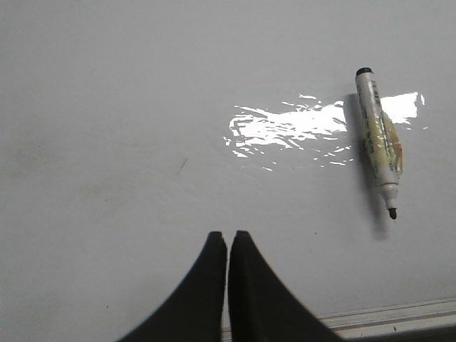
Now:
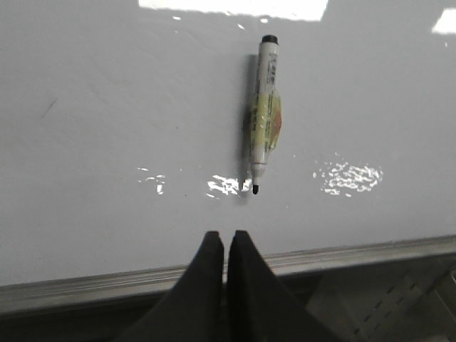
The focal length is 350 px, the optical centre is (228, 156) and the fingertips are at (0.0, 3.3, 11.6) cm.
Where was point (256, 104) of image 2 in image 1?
[367, 128]
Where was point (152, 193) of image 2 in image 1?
[280, 233]
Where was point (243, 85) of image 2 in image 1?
[350, 121]
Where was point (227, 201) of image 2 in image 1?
[363, 237]
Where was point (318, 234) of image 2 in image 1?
out of view
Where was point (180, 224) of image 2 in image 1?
[316, 264]
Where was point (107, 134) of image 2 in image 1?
[230, 182]
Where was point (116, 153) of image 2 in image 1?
[241, 198]
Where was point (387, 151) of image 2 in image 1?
out of view
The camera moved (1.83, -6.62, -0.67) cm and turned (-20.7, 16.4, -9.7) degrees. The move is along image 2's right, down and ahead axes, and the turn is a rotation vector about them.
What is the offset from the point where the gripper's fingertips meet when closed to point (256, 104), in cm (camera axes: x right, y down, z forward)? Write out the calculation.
Match in image 1: (367, 128)
Lens distortion: small
Corrected for the turn = (367, 128) rotated by (20.7, -16.4, 9.7) degrees = (280, 15)
Parallax in y = 15 - 104 = -89 px
Pixels from centre = 15 - 156 = -141 px
Depth = (focal length * move down - pixels from centre * move ahead) / parallax = (350 * (-6.62) - (-141) * (-0.67)) / (-89) = (-2317 - 94.47) / (-89) = -2411.47 / (-89) = 27.1 cm
Right of the camera = (x - centre x) * depth / focal length = (256 - 228) * 27.1 / 350 = 2.2 cm
Down from the camera = (y - centre y) * depth / focal length = (104 - 156) * 27.1 / 350 = -4.0 cm
From the fingertips = (right, down, depth) - fingertips = (2.2, -4.0, 27.1) - (0.0, 3.3, 11.6) = (2.2, -7.3, 15.5) cm
Would the fingertips close on that exact spot? no
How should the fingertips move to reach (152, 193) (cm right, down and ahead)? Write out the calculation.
Match in image 1: (280, 233)
Lens distortion: small
Corrected for the turn = (280, 233) rotated by (20.7, -16.4, 9.7) degrees = (176, 104)
Parallax in y = 104 - 193 = -89 px
Pixels from centre = 104 - 156 = -52 px
Depth = (focal length * move down - pixels from centre * move ahead) / parallax = (350 * (-6.62) - (-52) * (-0.67)) / (-89) = (-2317 - 34.84) / (-89) = -2351.84 / (-89) = 26.4 cm
Right of the camera = (x - centre x) * depth / focal length = (152 - 228) * 26.4 / 350 = -5.7 cm
Down from the camera = (y - centre y) * depth / focal length = (193 - 156) * 26.4 / 350 = 2.8 cm
From the fingertips = (right, down, depth) - fingertips = (-5.7, 2.8, 26.4) - (0.0, 3.3, 11.6) = (-5.7, -0.5, 14.8) cm
Would the fingertips close on that exact spot? no
